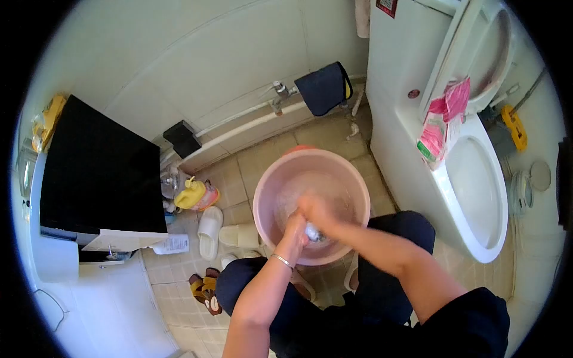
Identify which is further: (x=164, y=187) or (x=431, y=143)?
(x=164, y=187)

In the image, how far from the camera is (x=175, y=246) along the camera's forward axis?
0.692 meters

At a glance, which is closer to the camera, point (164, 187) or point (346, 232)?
point (346, 232)

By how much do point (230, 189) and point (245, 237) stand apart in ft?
0.809

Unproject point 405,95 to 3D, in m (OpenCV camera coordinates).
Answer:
(0.287, -0.224, 0.360)

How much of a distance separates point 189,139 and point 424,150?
732 mm

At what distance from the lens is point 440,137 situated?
0.268m

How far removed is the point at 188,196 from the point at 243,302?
1.640 ft

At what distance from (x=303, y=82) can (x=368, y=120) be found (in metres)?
0.472

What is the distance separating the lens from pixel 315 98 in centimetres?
45.9

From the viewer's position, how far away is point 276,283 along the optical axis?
32.3cm

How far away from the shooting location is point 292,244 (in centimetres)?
38.8

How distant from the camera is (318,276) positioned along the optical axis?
0.692m

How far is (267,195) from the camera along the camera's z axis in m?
0.537

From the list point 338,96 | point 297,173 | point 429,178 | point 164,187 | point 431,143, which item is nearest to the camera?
point 431,143

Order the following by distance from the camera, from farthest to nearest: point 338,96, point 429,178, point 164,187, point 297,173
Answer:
point 164,187 > point 297,173 > point 338,96 > point 429,178

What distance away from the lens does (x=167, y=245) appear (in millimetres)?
646

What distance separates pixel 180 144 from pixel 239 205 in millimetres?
378

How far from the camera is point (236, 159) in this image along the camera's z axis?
877mm

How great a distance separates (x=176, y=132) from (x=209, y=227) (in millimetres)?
433

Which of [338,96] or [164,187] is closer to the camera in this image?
[338,96]

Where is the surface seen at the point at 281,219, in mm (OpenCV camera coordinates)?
(-34, 114, 572)

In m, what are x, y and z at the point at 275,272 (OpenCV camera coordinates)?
(-0.032, 0.177, 0.334)
